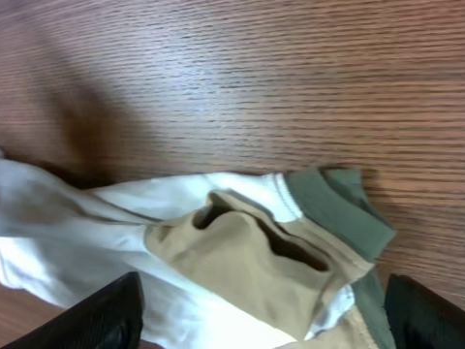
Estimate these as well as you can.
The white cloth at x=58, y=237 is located 16.3 cm from the end effector's fingertips.
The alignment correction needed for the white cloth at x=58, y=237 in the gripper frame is 13.2 cm to the left and 4.5 cm down.
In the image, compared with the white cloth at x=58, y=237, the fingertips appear lower.
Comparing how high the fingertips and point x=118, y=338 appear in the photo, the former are higher.
